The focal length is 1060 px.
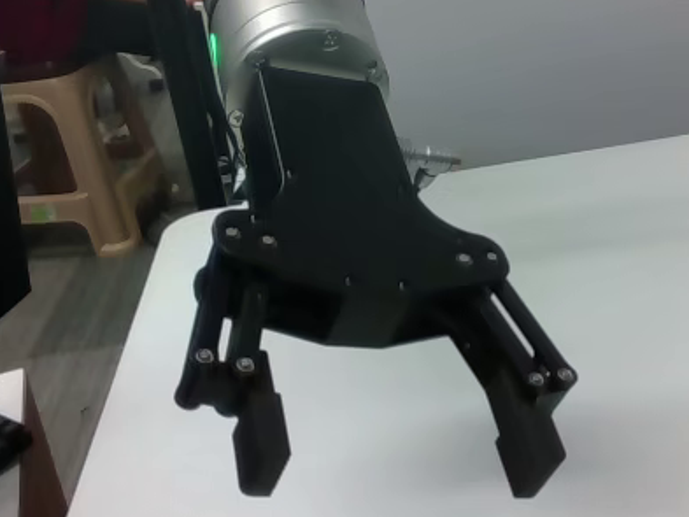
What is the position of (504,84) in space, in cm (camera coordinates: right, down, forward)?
(12.1, -13.1, 80.0)

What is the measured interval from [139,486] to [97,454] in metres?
0.037

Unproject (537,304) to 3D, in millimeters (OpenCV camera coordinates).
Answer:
(99, 23, 544)

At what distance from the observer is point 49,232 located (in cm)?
256.7

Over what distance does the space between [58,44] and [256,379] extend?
215.2 centimetres

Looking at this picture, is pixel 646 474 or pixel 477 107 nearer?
pixel 646 474

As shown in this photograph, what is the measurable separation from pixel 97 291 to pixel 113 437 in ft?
5.860

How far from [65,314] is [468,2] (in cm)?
158.3

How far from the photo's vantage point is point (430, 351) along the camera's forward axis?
523mm

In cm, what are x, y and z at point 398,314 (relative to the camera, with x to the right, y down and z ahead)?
(1.7, 1.8, 33.2)

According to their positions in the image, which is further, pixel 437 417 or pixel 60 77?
pixel 60 77

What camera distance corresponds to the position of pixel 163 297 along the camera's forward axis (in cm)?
62.3

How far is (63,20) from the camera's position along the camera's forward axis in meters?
2.285

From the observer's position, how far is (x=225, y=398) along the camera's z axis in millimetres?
300

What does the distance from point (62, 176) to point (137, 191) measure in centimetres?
18.5

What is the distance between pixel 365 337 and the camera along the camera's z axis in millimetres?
339

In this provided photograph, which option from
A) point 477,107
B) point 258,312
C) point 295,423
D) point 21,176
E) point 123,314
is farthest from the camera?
point 21,176

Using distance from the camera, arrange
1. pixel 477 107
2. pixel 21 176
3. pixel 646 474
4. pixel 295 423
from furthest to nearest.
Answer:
1. pixel 21 176
2. pixel 477 107
3. pixel 295 423
4. pixel 646 474

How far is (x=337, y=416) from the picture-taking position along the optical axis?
489mm

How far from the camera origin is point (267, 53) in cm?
38.4

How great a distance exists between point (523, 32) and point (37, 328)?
1580 mm

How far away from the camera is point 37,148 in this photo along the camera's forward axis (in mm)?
2483

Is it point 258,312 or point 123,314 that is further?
point 123,314
